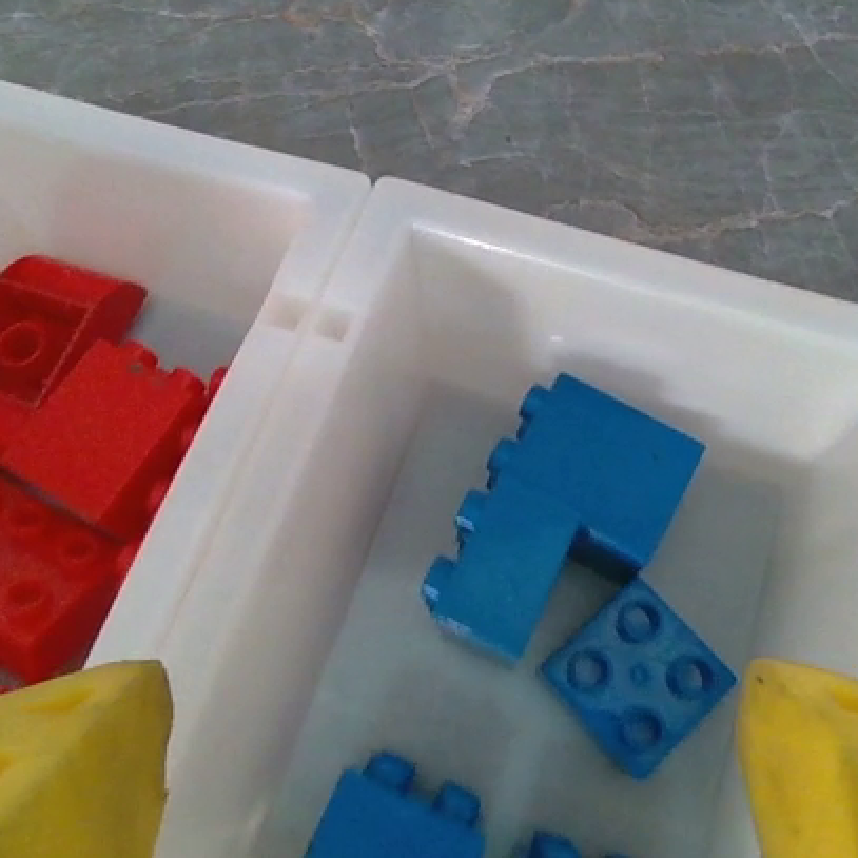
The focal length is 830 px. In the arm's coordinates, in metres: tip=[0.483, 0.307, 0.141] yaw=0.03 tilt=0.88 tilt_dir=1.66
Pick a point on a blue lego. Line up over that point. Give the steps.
Blue lego: pixel (388, 846)
Spot straight below the gripper: (491, 734)
Error right in the picture ~ -0.020 m
Error up in the picture ~ -0.021 m
Picture right, in the arm's axes = (cos(yaw), sin(yaw)) = (cos(0.03), sin(0.03)) = (1.000, 0.030)
Picture up, in the arm's axes = (-sin(yaw), cos(yaw)) = (-0.030, 1.000)
Move = error right * picture right + error up * picture up = -0.020 * (1.000, 0.030) + (-0.021) * (-0.030, 1.000) = (-0.019, -0.022) m
Target = tip + move = (0.483, 0.307) + (-0.019, -0.022) = (0.464, 0.285) m
Distance to move = sqrt((-0.019)**2 + (-0.022)**2) = 0.029 m
Lined up before moving (within 0.02 m)? 0.029 >= 0.02, so no
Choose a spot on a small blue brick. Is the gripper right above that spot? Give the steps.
Small blue brick: pixel (637, 673)
Spot straight below the gripper: (491, 734)
Error right in the picture ~ 0.032 m
Error up in the picture ~ 0.012 m
Picture right, in the arm's axes = (cos(yaw), sin(yaw)) = (cos(0.03), sin(0.03)) = (1.000, 0.030)
Picture up, in the arm's axes = (-sin(yaw), cos(yaw)) = (-0.030, 1.000)
Move = error right * picture right + error up * picture up = 0.032 * (1.000, 0.030) + 0.012 * (-0.030, 1.000) = (0.032, 0.013) m
Target = tip + move = (0.483, 0.307) + (0.032, 0.013) = (0.515, 0.320) m
Distance to move = sqrt(0.032**2 + 0.013**2) = 0.035 m
Lined up (within 0.02 m)? 0.035 >= 0.02, so no
